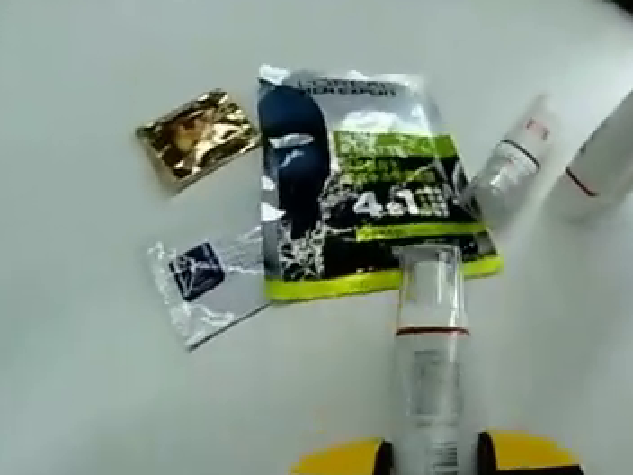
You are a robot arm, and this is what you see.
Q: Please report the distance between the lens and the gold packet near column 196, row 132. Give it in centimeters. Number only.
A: 21.5
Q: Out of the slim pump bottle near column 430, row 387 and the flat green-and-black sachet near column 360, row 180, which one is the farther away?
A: flat green-and-black sachet
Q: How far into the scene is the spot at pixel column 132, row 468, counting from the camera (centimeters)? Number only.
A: 12.7
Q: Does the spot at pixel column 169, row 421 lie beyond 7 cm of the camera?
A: Yes
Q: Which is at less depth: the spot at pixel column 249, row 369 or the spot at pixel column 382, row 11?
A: spot at pixel column 249, row 369
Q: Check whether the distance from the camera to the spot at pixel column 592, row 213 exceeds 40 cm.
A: No
